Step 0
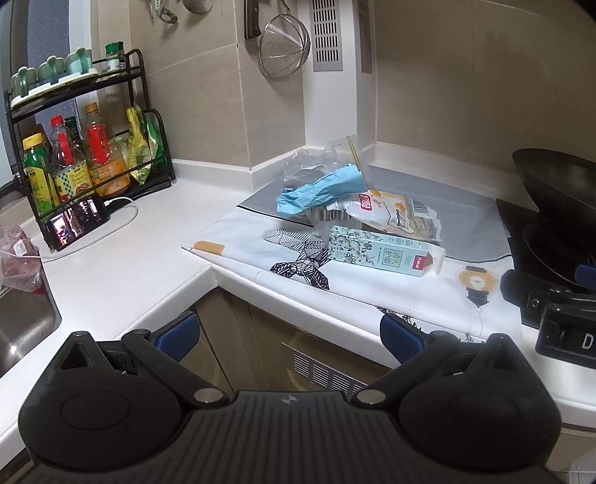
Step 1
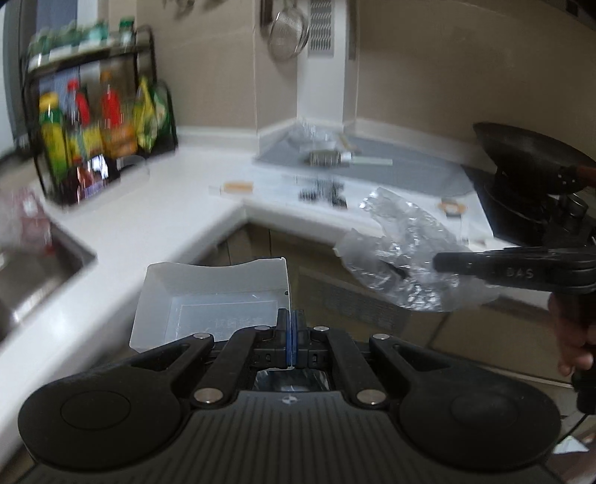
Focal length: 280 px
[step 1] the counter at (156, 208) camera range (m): 0.466
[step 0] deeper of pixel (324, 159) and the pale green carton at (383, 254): pixel (324, 159)
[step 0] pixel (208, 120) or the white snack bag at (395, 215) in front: white snack bag at (395, 215)
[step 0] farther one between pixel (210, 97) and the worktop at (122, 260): pixel (210, 97)
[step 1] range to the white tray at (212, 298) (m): 0.186
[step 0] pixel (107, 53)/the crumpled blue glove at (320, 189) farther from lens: pixel (107, 53)
